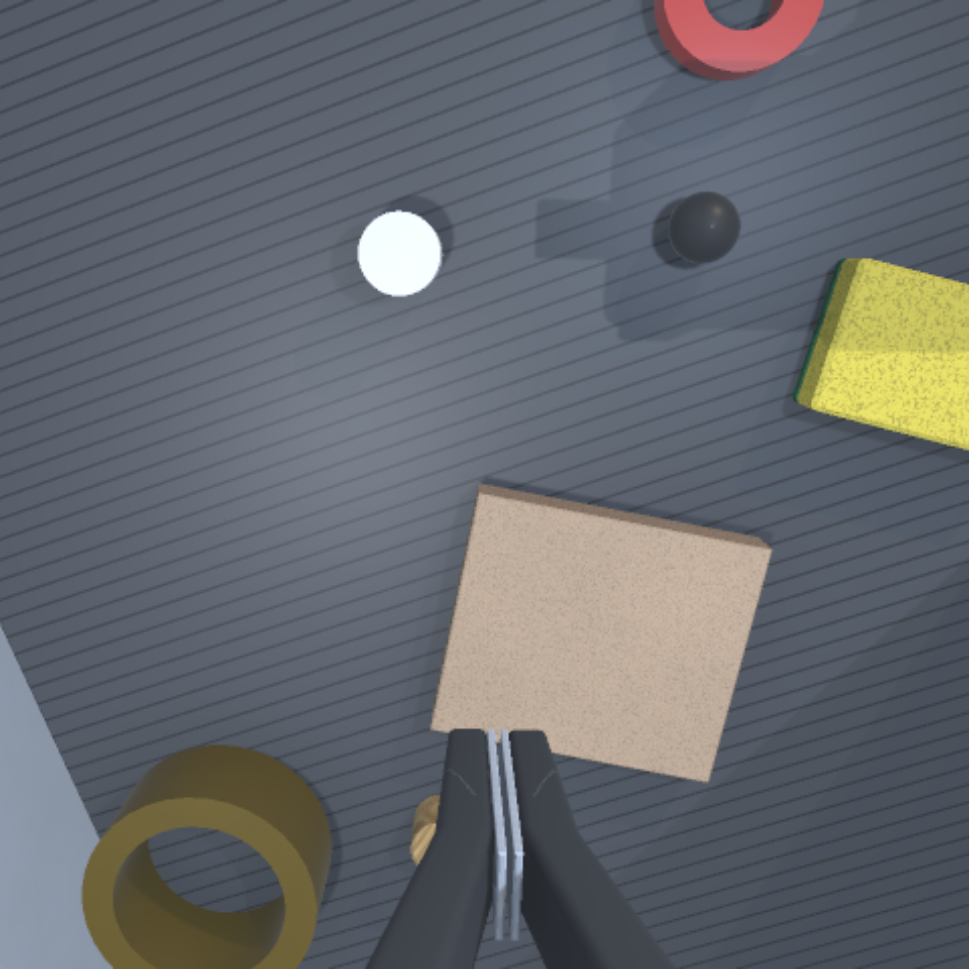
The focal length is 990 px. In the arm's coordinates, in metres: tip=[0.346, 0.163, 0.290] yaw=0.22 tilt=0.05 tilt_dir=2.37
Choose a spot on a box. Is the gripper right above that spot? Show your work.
Box: at (598, 630)
Going straight down, the gripper lands at: (481, 453)
Offset right in the picture ≈ 0.052 m
Offset up in the picture ≈ -0.073 m
Picture right, in the arm's axes = (cos(yaw), sin(yaw)) = (cos(0.22), sin(0.22)) = (0.976, 0.218)
Picture up, in the arm's axes = (-sin(yaw), cos(yaw)) = (-0.218, 0.976)
Move = offset right · picture right + offset up · picture up = 0.052 · (0.976, 0.218) + (-0.073) · (-0.218, 0.976) = (0.067, -0.060) m
New position = tip + move = (0.346, 0.163) + (0.067, -0.060) = (0.413, 0.103) m
Length of the move = √(0.067² + (-0.060)²) = 0.090 m
Lined up (within 0.02 m)? 0.090 ≥ 0.02, so no
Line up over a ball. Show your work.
Ball: at (703, 227)
Going straight down, the gripper lands at: (481, 453)
Offset right in the picture ≈ 0.084 m
Offset up in the picture ≈ 0.096 m
Picture right, in the arm's axes = (cos(yaw), sin(yaw)) = (cos(0.22), sin(0.22)) = (0.976, 0.218)
Picture up, in the arm's axes = (-sin(yaw), cos(yaw)) = (-0.218, 0.976)
Move = offset right · picture right + offset up · picture up = 0.084 · (0.976, 0.218) + 0.096 · (-0.218, 0.976) = (0.061, 0.112) m
New position = tip + move = (0.346, 0.163) + (0.061, 0.112) = (0.407, 0.275) m
Length of the move = √(0.061² + 0.112²) = 0.128 m
Lined up already (within 0.02 m)? 0.128 ≥ 0.02, so no
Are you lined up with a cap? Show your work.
Cap: at (400, 253)
Going straight down, the gripper lands at: (481, 453)
Offset right in the picture ≈ -0.033 m
Offset up in the picture ≈ 0.084 m
Picture right, in the arm's axes = (cos(yaw), sin(yaw)) = (cos(0.22), sin(0.22)) = (0.976, 0.218)
Picture up, in the arm's axes = (-sin(yaw), cos(yaw)) = (-0.218, 0.976)
Move = offset right · picture right + offset up · picture up = -0.033 · (0.976, 0.218) + 0.084 · (-0.218, 0.976) = (-0.051, 0.075) m
New position = tip + move = (0.346, 0.163) + (-0.051, 0.075) = (0.295, 0.238) m
Length of the move = √((-0.051)² + 0.075²) = 0.091 m
Lined up (within 0.02 m)? 0.091 ≥ 0.02, so no
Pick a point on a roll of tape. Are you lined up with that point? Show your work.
Roll of tape: at (229, 802)
Going straight down, the gripper lands at: (481, 453)
Offset right in the picture ≈ -0.105 m
Offset up in the picture ≈ -0.145 m
Picture right, in the arm's axes = (cos(yaw), sin(yaw)) = (cos(0.22), sin(0.22)) = (0.976, 0.218)
Picture up, in the arm's axes = (-sin(yaw), cos(yaw)) = (-0.218, 0.976)
Move = offset right · picture right + offset up · picture up = -0.105 · (0.976, 0.218) + (-0.145) · (-0.218, 0.976) = (-0.071, -0.164) m
New position = tip + move = (0.346, 0.163) + (-0.071, -0.164) = (0.275, -0.001) m
Length of the move = √((-0.071)² + (-0.164)²) = 0.179 m
Lined up (within 0.02 m)? 0.179 ≥ 0.02, so no
